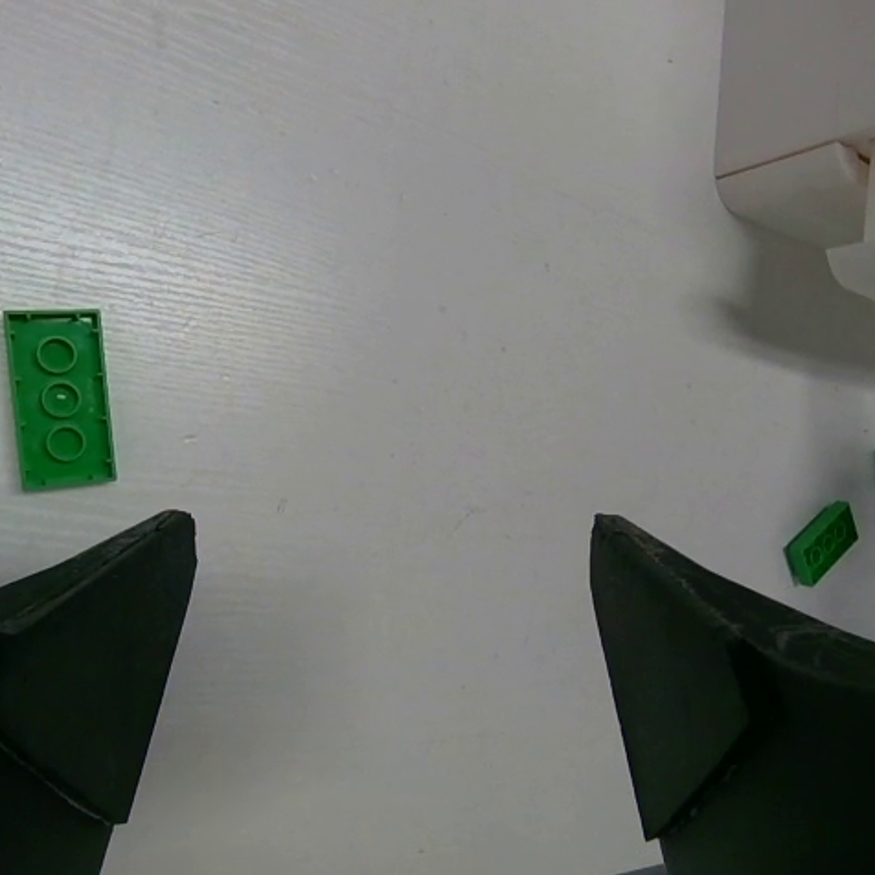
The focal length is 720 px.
(1) How far ahead of the fingertips, along the gripper's axis, is the green lego located at [54, 348]?
Solution: 11.1 cm in the pointing direction.
